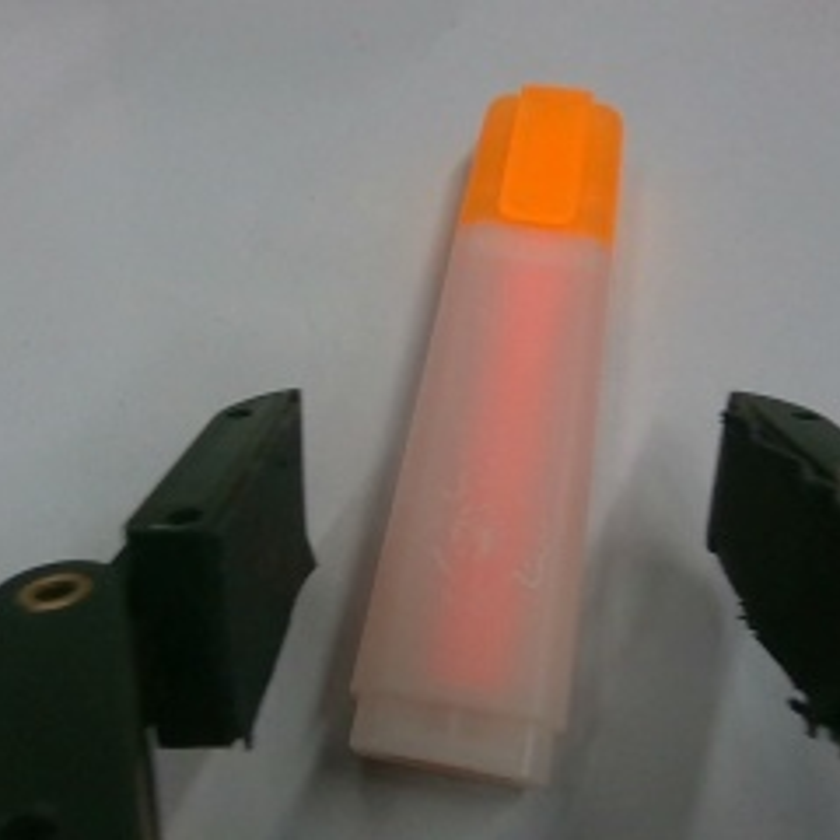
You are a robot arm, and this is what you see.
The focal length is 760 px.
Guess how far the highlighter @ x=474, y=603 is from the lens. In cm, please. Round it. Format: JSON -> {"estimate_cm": 9}
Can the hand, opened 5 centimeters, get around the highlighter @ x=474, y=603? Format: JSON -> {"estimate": true}
